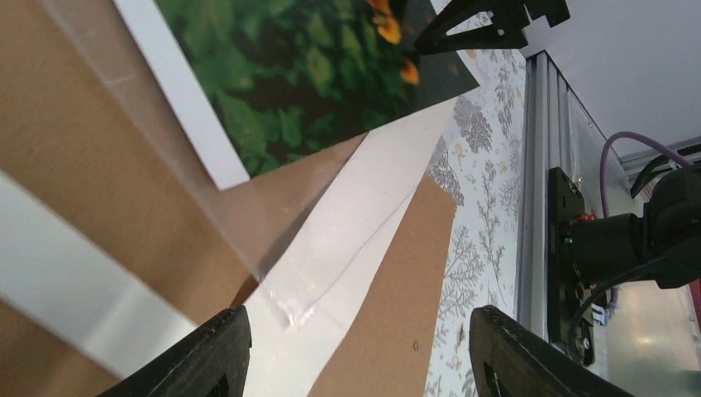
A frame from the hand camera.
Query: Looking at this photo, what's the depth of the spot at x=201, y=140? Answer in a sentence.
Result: The camera sees the spot at x=201, y=140 at a depth of 152 millimeters.
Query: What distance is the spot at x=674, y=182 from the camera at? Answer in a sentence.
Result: The distance between the camera and the spot at x=674, y=182 comes out to 296 millimeters.
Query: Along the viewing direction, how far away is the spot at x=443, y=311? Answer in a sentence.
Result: The depth at the spot at x=443, y=311 is 235 millimeters.
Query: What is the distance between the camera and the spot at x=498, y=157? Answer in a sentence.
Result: From the viewpoint of this photo, the spot at x=498, y=157 is 347 millimeters away.
